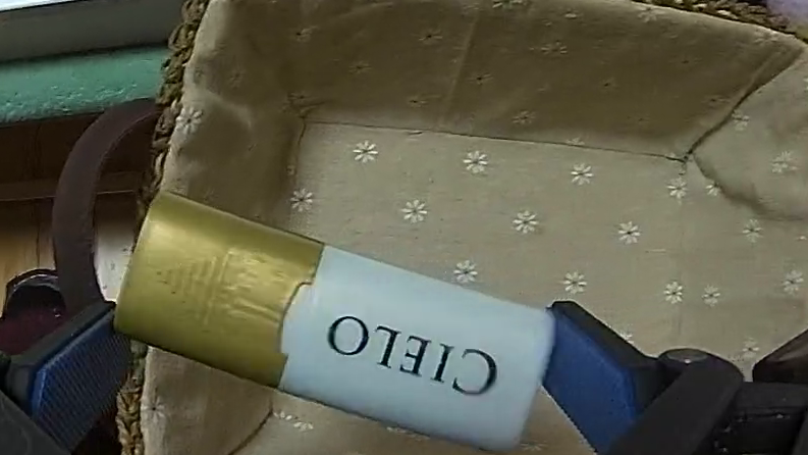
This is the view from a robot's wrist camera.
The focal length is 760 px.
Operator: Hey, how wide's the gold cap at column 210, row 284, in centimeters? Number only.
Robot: 2.9
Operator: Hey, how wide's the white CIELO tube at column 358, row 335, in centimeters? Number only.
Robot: 2.7
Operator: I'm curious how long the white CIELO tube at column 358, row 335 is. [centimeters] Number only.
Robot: 7.6
